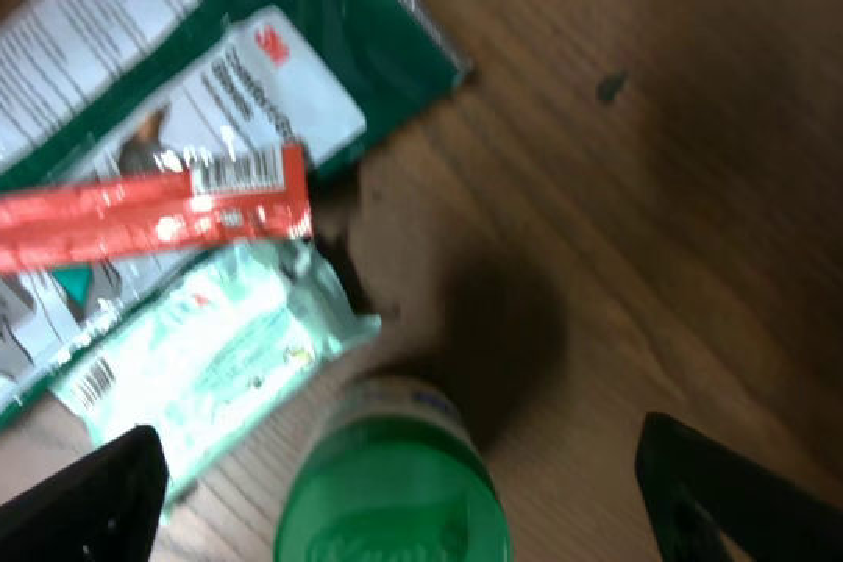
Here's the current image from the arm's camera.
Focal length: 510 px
Q1. If this photo were placed immediately to the left of another photo, would the packet at (202,364) be closer to the join than to this photo's outer edge?
A1. no

Q2. Hooking the packet at (202,364) and towing it rightward across the picture would take it which way, toward the centre or away from the centre?
A2. toward the centre

